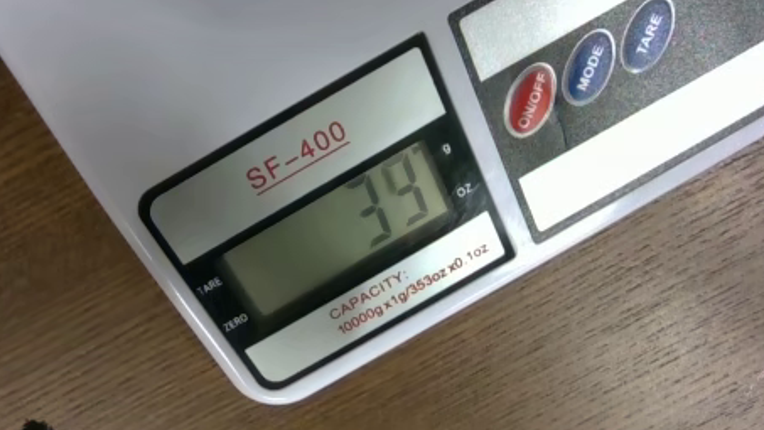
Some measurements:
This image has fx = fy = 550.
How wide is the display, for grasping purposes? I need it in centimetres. 1.7
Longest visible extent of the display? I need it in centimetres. 5.0
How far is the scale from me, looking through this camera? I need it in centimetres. 11.4
